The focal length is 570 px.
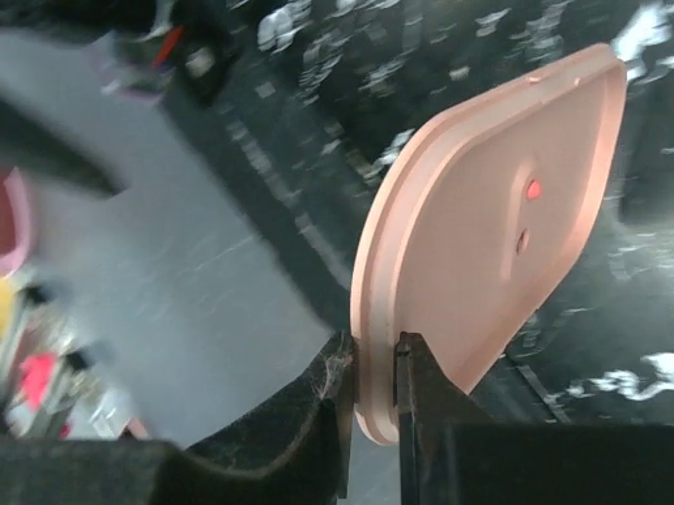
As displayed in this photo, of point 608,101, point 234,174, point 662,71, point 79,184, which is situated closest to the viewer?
point 79,184

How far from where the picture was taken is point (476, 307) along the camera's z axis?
188mm

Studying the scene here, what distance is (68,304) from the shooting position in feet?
2.514

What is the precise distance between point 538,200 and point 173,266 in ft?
1.520

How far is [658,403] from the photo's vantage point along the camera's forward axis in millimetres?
305

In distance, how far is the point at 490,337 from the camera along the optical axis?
20.5cm

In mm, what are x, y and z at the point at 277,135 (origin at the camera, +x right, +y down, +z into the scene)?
(-45, -92, 458)

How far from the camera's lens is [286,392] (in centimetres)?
9.9

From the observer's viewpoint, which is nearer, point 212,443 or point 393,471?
point 212,443

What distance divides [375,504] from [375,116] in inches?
12.69

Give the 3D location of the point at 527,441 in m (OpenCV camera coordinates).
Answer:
(0.011, 0.011, 0.031)

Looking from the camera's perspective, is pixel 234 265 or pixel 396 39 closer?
pixel 396 39

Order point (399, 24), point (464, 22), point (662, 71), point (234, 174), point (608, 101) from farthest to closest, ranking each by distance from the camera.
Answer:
1. point (234, 174)
2. point (399, 24)
3. point (464, 22)
4. point (662, 71)
5. point (608, 101)

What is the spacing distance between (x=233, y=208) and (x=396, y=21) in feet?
0.727

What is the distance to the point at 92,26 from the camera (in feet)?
1.460

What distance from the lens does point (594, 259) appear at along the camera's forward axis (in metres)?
0.314

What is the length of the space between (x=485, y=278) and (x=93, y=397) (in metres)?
0.725

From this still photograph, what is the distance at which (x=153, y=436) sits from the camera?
2.311 feet

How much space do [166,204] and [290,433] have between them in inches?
20.67

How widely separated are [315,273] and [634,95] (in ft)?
0.880

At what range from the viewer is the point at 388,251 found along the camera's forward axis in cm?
13.1

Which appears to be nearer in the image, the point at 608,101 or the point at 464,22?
the point at 608,101

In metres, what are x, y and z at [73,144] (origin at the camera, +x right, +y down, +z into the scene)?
(-0.077, -0.032, 0.178)
